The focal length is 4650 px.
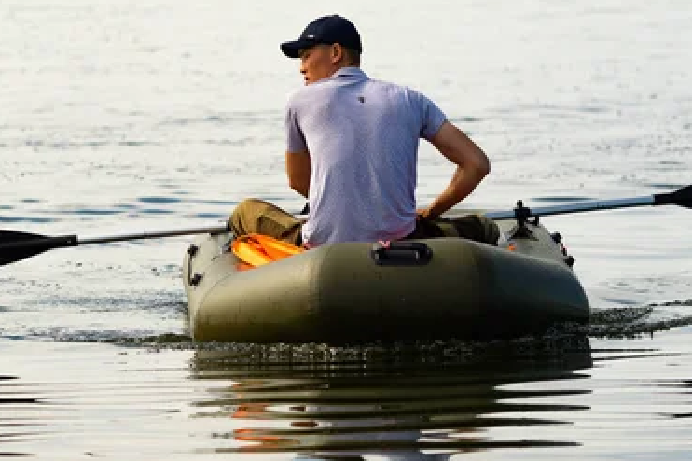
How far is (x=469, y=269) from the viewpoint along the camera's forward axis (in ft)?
60.0

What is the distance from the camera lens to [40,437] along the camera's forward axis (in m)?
15.6

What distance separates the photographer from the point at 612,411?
16157 millimetres

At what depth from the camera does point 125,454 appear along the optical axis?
14910 mm

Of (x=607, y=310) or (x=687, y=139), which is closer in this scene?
(x=607, y=310)

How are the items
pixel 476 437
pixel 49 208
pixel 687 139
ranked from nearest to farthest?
1. pixel 476 437
2. pixel 49 208
3. pixel 687 139

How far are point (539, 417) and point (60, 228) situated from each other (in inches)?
468

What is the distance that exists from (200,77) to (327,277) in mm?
27205

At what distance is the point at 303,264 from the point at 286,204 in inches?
430

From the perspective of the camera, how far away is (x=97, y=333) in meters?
20.9

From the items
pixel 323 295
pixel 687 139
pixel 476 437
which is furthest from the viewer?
pixel 687 139

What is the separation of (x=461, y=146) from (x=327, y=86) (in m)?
0.61

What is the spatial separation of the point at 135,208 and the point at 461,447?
14.3 meters

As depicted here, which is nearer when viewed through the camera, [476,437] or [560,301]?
[476,437]

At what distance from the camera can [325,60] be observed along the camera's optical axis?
18.7 meters

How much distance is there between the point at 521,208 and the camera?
69.4 feet

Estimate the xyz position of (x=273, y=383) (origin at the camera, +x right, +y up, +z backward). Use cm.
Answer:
(-28, -59, -1780)

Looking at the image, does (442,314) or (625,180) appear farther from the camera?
(625,180)

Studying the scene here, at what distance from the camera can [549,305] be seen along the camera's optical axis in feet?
62.3

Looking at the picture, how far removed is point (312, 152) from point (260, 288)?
61 cm

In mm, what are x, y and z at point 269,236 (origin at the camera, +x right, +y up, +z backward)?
(-334, -24, -20300)

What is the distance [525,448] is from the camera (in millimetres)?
14800

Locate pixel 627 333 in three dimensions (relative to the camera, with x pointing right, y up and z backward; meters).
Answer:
(1.21, -0.44, -20.04)
